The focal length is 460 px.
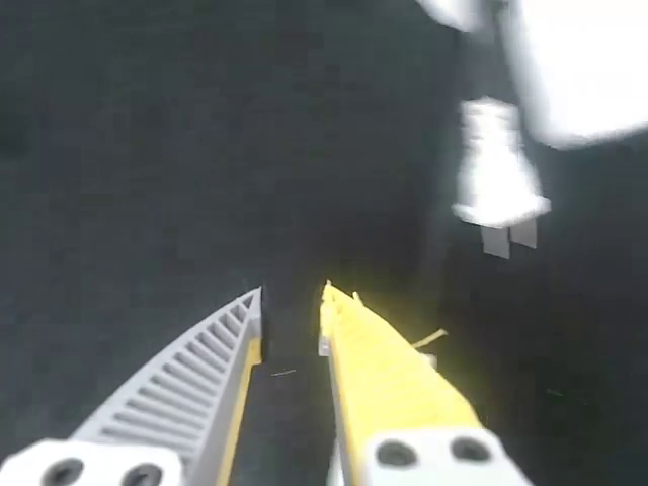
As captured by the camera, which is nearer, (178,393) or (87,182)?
(178,393)

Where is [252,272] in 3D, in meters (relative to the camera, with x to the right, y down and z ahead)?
(-0.021, 0.013, 0.163)

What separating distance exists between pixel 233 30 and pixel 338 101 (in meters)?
0.044

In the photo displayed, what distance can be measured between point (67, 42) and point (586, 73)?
0.176 metres

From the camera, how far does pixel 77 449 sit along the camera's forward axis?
0.235 feet

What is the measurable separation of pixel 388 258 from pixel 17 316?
129 mm

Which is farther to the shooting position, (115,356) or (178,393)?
(115,356)

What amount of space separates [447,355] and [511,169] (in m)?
0.072

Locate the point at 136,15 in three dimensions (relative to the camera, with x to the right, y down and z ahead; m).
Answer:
(-0.061, -0.077, 0.160)

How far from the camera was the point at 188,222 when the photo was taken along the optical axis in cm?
16.2

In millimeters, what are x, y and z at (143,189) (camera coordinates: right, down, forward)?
(-59, -16, 160)

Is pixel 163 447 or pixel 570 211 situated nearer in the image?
pixel 163 447

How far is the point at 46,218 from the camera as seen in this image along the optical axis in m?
0.157

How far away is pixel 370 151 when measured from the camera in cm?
16.7

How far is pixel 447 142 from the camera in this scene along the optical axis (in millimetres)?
169

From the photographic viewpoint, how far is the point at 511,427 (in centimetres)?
17.1

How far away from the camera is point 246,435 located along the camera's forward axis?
0.164 metres

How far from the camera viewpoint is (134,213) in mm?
160

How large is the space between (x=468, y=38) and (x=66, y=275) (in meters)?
0.166

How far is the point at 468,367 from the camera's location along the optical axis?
0.558 feet

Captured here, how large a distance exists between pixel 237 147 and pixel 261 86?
0.023 meters
